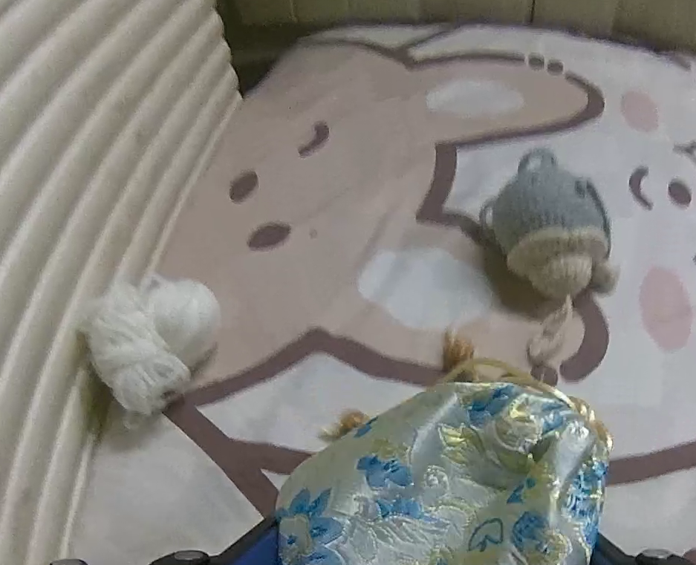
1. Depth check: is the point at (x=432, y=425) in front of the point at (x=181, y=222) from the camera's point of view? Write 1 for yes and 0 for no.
1
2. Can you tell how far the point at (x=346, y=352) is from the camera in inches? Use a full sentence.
Measured from the camera, the point at (x=346, y=352) is 9.7 inches away.
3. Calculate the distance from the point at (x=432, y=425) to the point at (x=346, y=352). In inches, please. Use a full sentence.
The point at (x=346, y=352) lies at a distance from the point at (x=432, y=425) of about 4.7 inches.
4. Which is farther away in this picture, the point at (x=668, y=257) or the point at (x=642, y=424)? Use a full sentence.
Measured from the camera, the farther of the point at (x=668, y=257) and the point at (x=642, y=424) is the point at (x=668, y=257).
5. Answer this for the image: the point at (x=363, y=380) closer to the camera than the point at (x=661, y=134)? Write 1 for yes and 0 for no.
1
